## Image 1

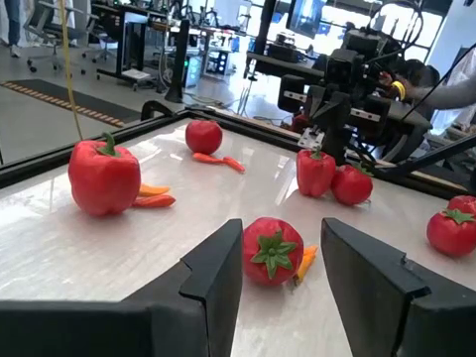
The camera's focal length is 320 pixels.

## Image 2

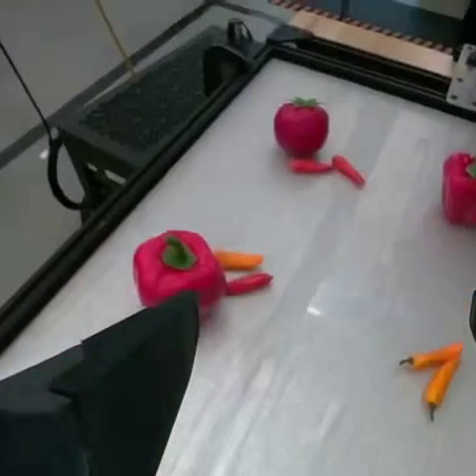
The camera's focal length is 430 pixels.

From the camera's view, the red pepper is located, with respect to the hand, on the right.
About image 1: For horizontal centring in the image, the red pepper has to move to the right.
